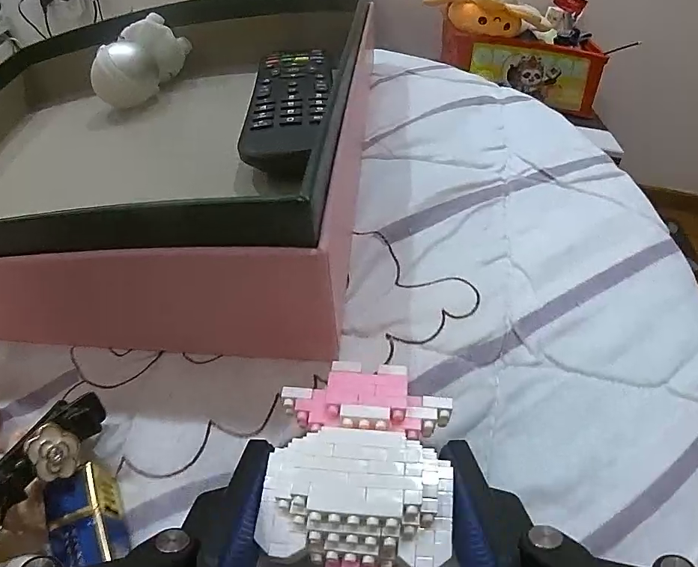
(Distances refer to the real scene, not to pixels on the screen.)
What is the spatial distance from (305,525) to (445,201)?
0.451ft

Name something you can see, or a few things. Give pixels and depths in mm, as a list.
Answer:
- pink box (117, 298): 124 mm
- remote (289, 107): 205 mm

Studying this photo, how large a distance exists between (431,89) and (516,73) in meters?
0.715

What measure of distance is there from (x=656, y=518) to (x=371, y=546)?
0.085m

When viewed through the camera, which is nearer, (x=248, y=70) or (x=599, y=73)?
(x=248, y=70)

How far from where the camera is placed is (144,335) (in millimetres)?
137

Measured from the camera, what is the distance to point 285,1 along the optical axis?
261 mm

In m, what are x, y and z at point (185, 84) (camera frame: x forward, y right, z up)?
(0.281, -0.110, 0.139)

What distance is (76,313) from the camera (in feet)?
0.431

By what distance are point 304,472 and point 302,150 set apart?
12.8cm

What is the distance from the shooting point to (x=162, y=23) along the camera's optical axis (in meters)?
0.265

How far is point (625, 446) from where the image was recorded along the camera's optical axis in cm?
11.3

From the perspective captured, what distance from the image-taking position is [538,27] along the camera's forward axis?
2.372ft

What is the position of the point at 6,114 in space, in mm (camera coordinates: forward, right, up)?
(272, -267, 143)

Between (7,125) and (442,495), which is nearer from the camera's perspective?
(442,495)

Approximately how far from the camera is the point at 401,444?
9.6 cm

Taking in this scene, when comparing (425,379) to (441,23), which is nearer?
(425,379)

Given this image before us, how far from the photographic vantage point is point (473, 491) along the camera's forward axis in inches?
3.40
